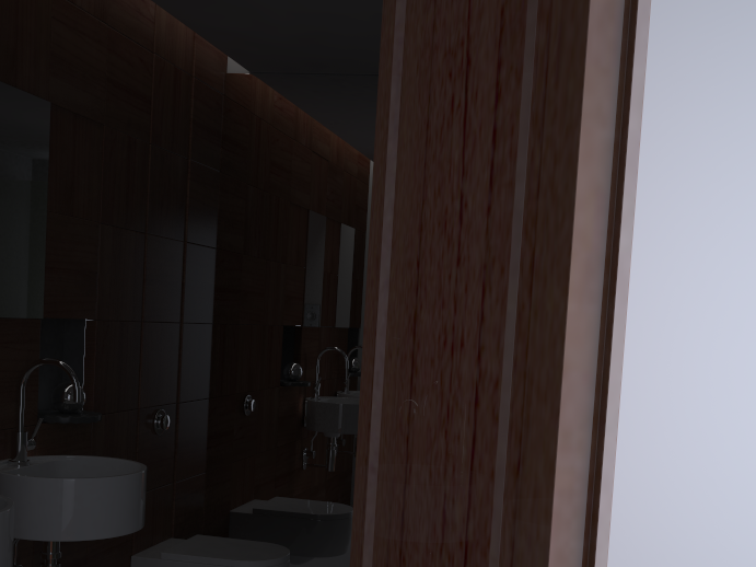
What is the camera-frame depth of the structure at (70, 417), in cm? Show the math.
Edge pixels: (39, 417), (100, 418)
Actual size parallel to the image plane ≈ 19.4 cm
Size in the image = √((100 - 39)² + (418 - 417)²) = 61 px
Focal length ≈ 970 px
Distance from the camera = focal length × actual size / size in the image = 970 × 19.4 / 61 = 308.5 cm
